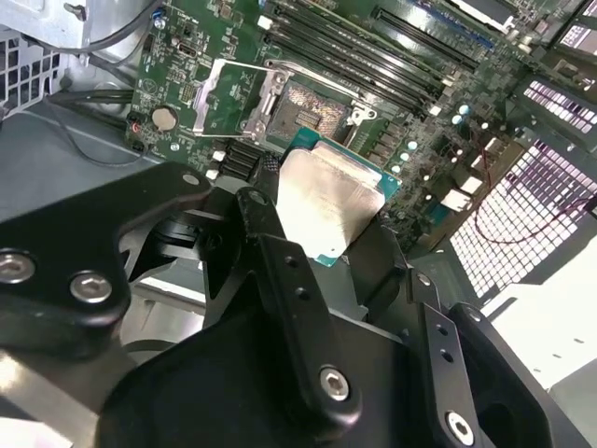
Q: Is the surface at column 520, row 389 in front of the surface at column 455, row 413, as seen from the camera? Write 1 for yes and 0 for no.
A: 0
Q: Pick the farther one: the surface at column 249, row 35 or the surface at column 174, row 309. Answer in a sentence.
A: I think the surface at column 174, row 309.
Q: Give me the range from the camera to the surface at column 288, row 402. A rough figure will do. Answer in a sentence.
A: It's 6 cm away.
Q: Find the depth of the surface at column 48, row 110. A rough figure will do. Tell me briefly.
A: Roughly 32 cm from the viewpoint.
Q: distance between the surface at column 263, row 293 and the surface at column 249, row 35? A rough figure will do. Tell me briefly.
A: Somewhere around 26 cm.
Q: Say the depth of the surface at column 263, row 293. A rough figure will do. Tell me briefly.
A: Depth: 8 cm.
Q: Give the 3D distance separating the surface at column 48, row 110 and the surface at column 288, row 402. A rough figure will do. Tell me briefly.
A: Close to 35 cm.
Q: The surface at column 455, row 413 from the surface at column 174, row 309, distance? A rough figure will do. Tell me briefly.
A: Roughly 39 cm.
